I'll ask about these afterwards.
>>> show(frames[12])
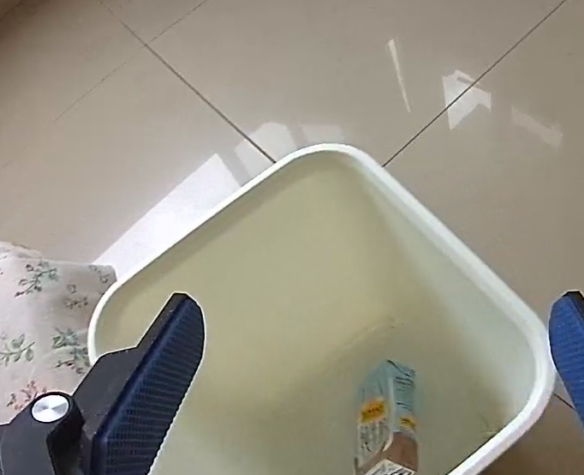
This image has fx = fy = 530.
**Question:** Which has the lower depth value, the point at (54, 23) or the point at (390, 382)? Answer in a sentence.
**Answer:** Looking at the point at (54, 23) and the point at (390, 382), what sits nearer the lens is the point at (390, 382).

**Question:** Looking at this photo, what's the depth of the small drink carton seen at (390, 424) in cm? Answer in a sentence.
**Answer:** Seen from the camera, the small drink carton seen at (390, 424) lies at a depth of 38.1cm.

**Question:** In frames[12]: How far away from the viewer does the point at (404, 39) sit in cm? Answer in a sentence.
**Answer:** In camera coordinates, the point at (404, 39) has a depth of 74.1cm.

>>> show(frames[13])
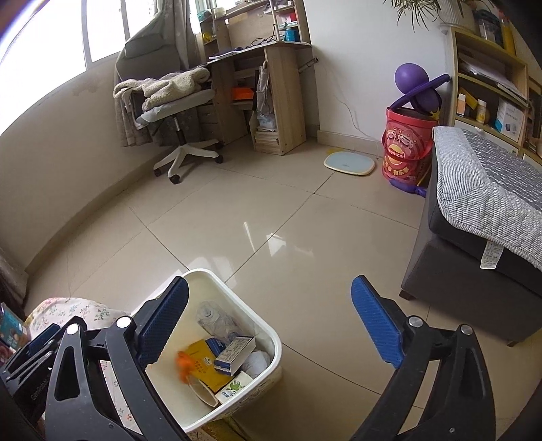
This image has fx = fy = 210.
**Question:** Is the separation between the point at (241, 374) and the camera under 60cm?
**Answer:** yes

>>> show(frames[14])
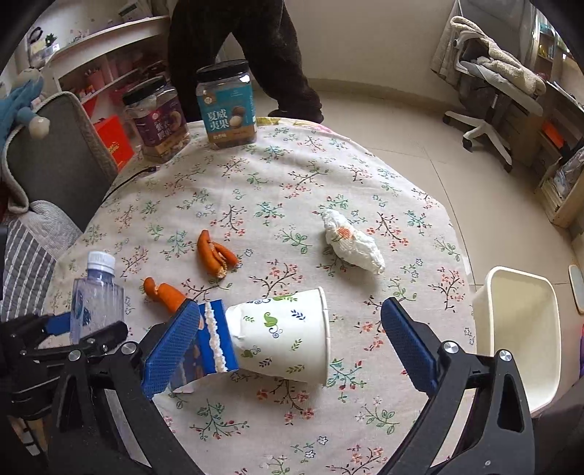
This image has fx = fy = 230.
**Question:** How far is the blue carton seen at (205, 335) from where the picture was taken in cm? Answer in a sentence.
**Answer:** Relative to the camera, the blue carton seen at (205, 335) sits at a depth of 14.0cm.

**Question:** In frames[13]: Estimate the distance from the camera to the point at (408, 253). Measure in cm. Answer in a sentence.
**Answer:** The distance between the lens and the point at (408, 253) is 58.5cm.

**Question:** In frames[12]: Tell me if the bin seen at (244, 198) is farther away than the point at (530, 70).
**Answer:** no

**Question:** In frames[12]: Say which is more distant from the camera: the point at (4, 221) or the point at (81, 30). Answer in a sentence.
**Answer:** Of the pair the point at (4, 221) and the point at (81, 30), the one farther out is the point at (81, 30).

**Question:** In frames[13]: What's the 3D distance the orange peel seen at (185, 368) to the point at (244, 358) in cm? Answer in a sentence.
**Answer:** The orange peel seen at (185, 368) and the point at (244, 358) sit about 13.6cm from each other.

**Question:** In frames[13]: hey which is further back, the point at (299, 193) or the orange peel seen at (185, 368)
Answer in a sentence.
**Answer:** Of the point at (299, 193) and the orange peel seen at (185, 368), the one farther from the camera is the point at (299, 193).

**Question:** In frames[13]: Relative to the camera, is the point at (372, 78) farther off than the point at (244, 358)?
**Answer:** yes

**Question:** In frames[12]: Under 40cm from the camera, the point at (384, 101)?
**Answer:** no

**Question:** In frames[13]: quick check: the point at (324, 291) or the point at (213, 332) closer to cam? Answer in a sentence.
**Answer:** Looking at the point at (324, 291) and the point at (213, 332), what sits nearer the lens is the point at (213, 332).

